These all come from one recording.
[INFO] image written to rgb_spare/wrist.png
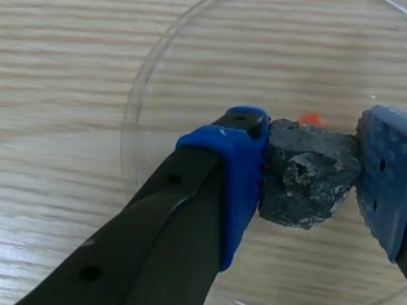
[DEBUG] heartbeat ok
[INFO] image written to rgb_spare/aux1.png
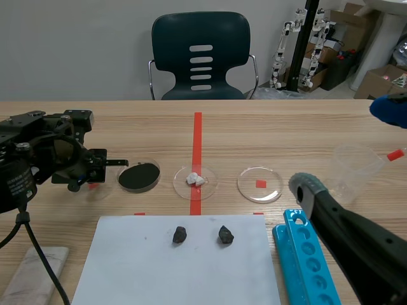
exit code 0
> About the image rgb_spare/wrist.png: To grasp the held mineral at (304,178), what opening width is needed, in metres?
0.024m
